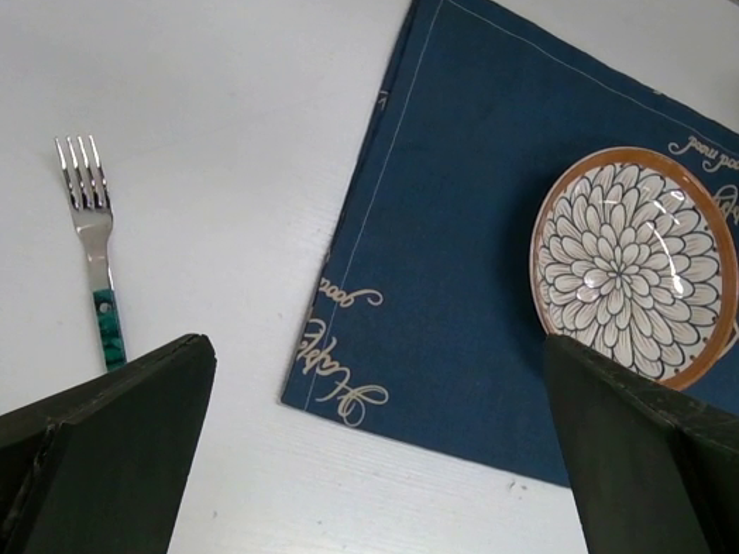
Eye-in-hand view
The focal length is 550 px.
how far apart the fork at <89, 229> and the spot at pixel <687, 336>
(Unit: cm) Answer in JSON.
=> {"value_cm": 47.2}
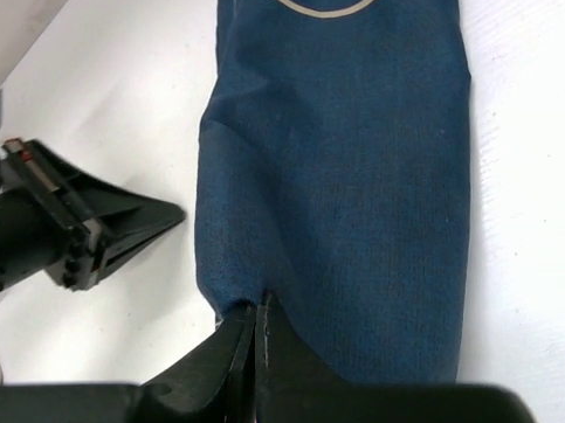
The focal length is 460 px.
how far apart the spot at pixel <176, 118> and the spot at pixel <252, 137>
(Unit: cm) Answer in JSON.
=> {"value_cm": 15.5}
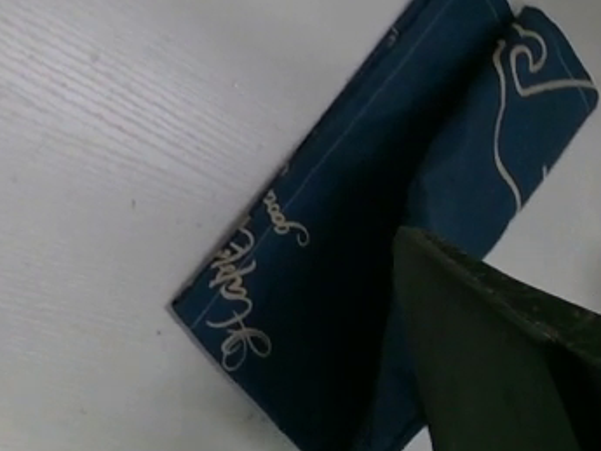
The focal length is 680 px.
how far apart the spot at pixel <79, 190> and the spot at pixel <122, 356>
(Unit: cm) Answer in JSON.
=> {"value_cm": 9.3}
